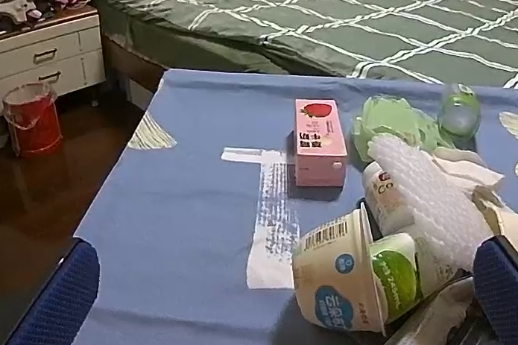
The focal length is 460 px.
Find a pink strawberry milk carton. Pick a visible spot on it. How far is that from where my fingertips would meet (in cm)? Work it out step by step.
Where the fingertips would meet: pixel (278, 238), depth: about 13.1 cm
Pink strawberry milk carton: pixel (318, 127), depth: about 49.1 cm
Forward = object depth - fingertip depth = 49.1 - 13.1 = 36.0 cm
Right of the fingertips: about 4.2 cm
Down from the fingertips: about -2.6 cm
Straight-line distance = sqrt(forward^2 + right^2 + down^2) = sqrt(36.0^2 + 4.2^2 + (-2.6)^2) = 36.3 cm
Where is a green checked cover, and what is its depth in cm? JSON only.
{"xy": [310, 9], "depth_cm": 173.8}
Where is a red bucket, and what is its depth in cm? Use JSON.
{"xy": [28, 106], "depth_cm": 168.0}
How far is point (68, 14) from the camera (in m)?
1.920
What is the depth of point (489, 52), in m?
1.362
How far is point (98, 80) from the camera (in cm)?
209.7
